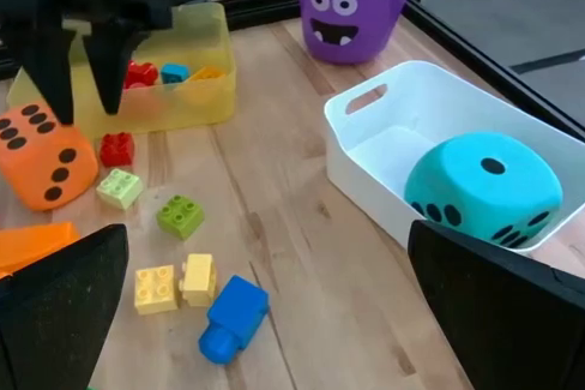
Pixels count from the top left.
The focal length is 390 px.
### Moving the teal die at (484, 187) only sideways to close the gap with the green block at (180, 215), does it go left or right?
Left

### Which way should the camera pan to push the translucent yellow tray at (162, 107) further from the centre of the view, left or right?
Right

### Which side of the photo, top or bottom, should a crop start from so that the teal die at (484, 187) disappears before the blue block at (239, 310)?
Top

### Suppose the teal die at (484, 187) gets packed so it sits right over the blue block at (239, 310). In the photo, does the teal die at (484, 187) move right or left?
Left

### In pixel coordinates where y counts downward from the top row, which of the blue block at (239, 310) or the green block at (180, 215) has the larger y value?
The blue block

